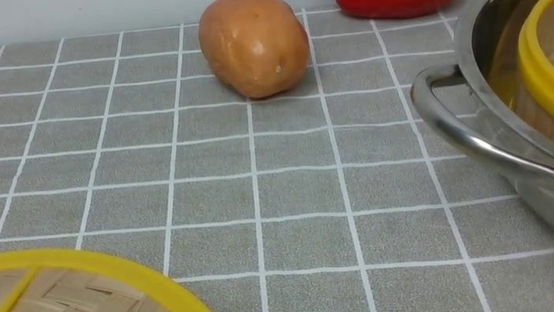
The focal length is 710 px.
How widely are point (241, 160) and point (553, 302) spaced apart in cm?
16.8

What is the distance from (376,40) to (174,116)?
0.478 feet

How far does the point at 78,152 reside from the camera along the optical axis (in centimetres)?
41.0

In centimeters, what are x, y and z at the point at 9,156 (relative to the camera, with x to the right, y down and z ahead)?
(-15.9, 0.0, 41.2)

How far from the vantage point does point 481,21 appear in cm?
36.2

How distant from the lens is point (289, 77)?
41.9 cm

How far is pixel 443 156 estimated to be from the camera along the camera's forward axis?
15.00 inches

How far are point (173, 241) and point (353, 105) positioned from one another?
0.14 metres

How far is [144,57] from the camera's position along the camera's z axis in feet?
1.64

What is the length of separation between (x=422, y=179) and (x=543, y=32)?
96mm

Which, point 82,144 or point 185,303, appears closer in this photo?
point 185,303

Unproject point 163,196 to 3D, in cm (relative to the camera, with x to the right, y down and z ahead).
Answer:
(-5.9, 2.1, 37.0)

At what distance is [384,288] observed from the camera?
309 millimetres

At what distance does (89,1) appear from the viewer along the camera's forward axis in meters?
0.53

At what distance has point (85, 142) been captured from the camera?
16.47 inches

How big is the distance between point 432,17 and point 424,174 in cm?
17.2

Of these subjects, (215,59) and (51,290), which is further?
(215,59)

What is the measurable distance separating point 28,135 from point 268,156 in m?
0.15

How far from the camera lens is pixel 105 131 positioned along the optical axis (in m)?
0.43

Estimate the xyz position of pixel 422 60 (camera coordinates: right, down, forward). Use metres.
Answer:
(0.089, -0.058, 0.462)

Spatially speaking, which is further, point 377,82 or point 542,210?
point 377,82
